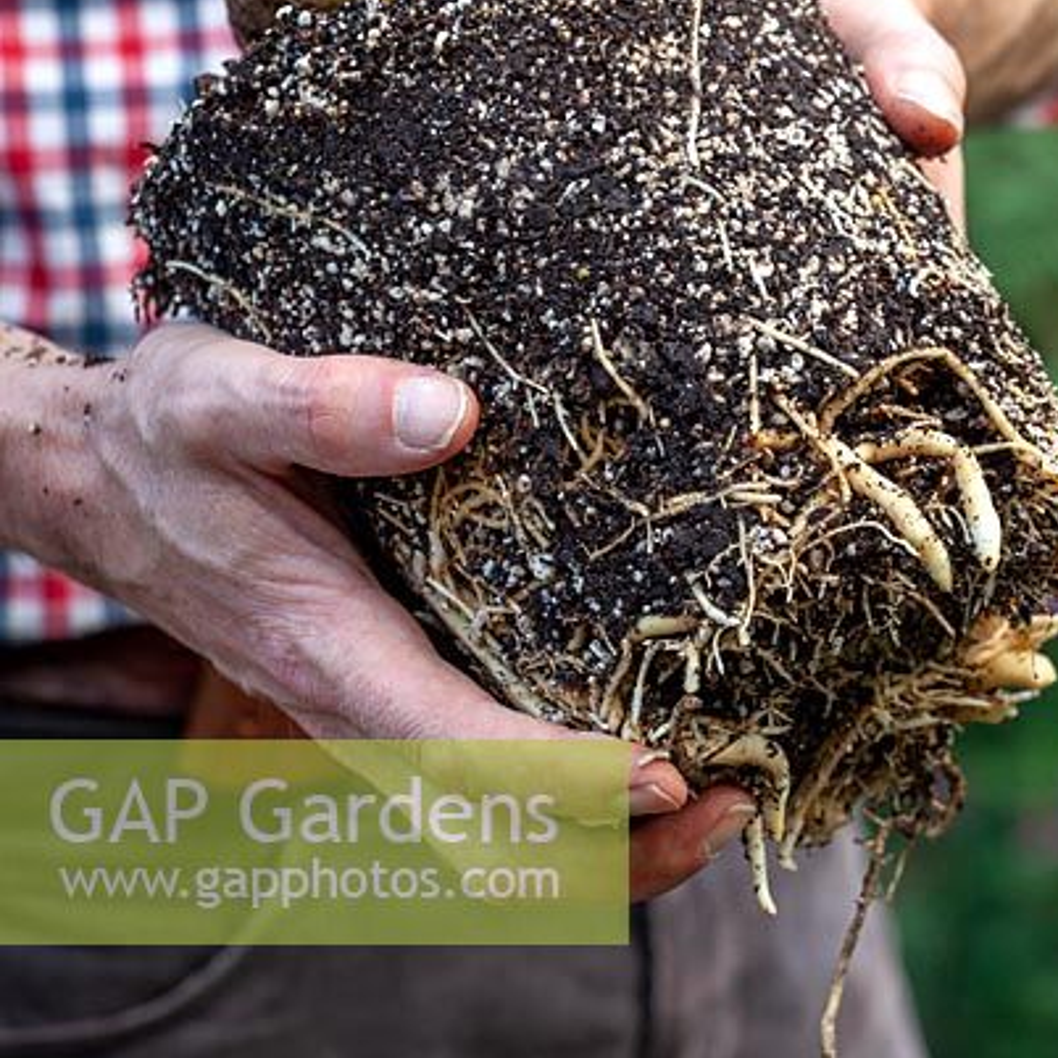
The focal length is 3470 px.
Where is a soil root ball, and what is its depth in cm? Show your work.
Position in the image: (656, 353)
Opposite edges: (348, 6), (988, 717)
Apparent span = √((988 − 348)² + (717 − 6)²) = 957 px
Actual span ≈ 18.5 cm
Distance = focal length × actual span / apparent span = 3470 × 18.5 / 957 = 67.1 cm
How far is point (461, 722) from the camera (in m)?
0.650
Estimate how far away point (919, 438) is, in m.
0.658
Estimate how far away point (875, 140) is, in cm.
69.4
